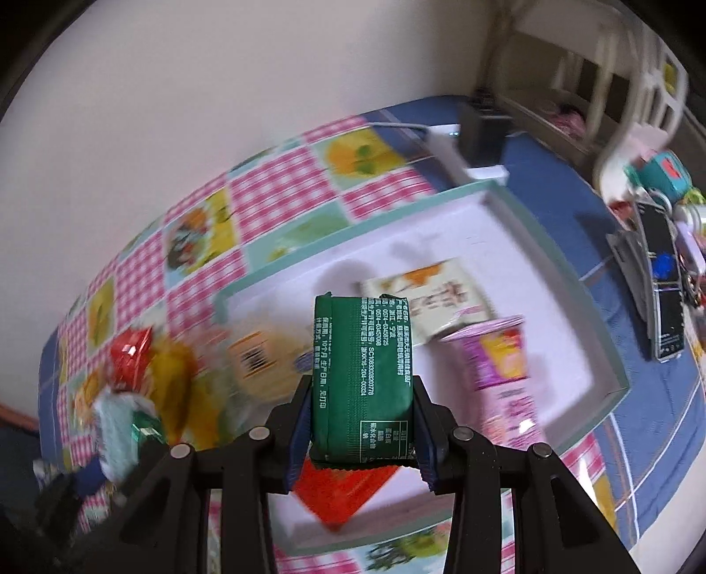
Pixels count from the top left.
> What's the depth of the dark green packet near (362,375) in this frame (inches)?
4.0 inches
> Give me the direct distance from the red packet near (342,490) to the white tray near (521,212). I need it in inches.
10.8 inches
> Find the distance between the pink packet near (503,367) and the camera. I need it in inches.
5.8 inches
> Need the closer of point (253,277) and the red packet near (342,490) to the camera.
The red packet near (342,490)
> distance camera point (264,478)
I need it in inches.
2.5 inches
> Which is nearest the camera out of the white tray near (521,212) and point (434,473)?
Point (434,473)
> How far apart are the pink packet near (503,367) and the dark green packet near (362,375) in real space, point to point (inches)?
3.9 inches
> Quick one: depth of point (470,458) (inches)?
2.5 inches
